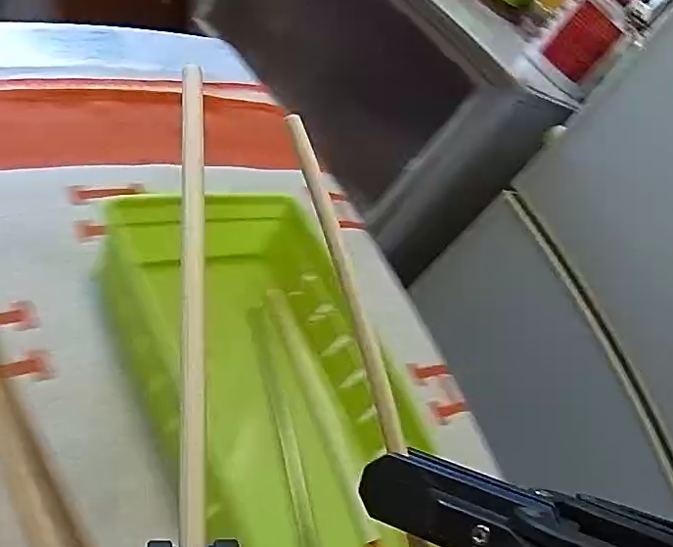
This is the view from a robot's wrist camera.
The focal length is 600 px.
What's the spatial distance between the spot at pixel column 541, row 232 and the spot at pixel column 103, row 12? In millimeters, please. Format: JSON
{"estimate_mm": 822}
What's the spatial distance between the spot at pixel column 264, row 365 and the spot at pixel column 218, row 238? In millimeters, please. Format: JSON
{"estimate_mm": 76}
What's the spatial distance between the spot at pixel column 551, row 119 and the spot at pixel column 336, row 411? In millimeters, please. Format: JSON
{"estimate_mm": 559}
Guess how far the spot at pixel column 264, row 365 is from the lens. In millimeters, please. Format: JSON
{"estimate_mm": 312}
